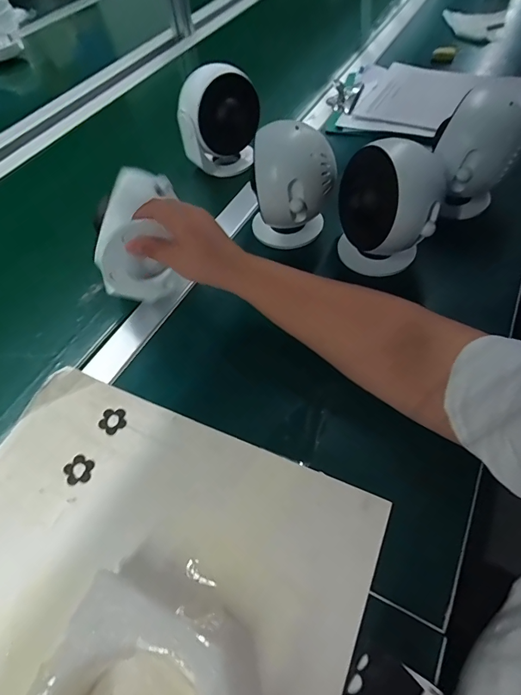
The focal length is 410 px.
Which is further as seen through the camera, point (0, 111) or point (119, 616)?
point (0, 111)

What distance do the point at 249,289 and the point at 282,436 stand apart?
144 millimetres

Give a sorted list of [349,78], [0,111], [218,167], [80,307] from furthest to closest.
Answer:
[0,111] > [349,78] > [218,167] > [80,307]

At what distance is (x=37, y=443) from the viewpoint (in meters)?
0.379

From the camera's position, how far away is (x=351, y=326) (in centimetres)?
36.4

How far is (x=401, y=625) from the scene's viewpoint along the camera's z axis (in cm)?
28.6

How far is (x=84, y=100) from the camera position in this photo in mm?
886

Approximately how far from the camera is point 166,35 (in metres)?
1.002

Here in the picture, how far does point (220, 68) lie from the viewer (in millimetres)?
547

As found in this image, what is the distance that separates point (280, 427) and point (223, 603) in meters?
0.145

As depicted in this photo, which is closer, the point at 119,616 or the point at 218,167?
the point at 119,616

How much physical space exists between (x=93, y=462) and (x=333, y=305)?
0.860 ft

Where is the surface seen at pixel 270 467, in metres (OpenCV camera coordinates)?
(0.008, 0.105, 0.355)

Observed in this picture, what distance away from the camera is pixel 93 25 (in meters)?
1.808

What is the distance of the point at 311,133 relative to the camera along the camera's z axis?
0.443 meters

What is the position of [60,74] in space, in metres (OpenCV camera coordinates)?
(-0.814, -1.113, 1.654)

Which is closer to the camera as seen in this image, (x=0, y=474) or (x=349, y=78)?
(x=0, y=474)

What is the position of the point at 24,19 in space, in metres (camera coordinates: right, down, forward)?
(-0.688, -0.957, 1.186)

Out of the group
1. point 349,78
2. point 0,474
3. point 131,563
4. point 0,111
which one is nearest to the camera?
point 131,563

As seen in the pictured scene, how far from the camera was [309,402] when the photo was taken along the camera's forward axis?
1.248 ft

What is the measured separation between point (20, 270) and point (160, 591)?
532 mm

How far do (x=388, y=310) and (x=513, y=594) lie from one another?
217mm

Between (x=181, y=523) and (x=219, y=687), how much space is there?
115 millimetres
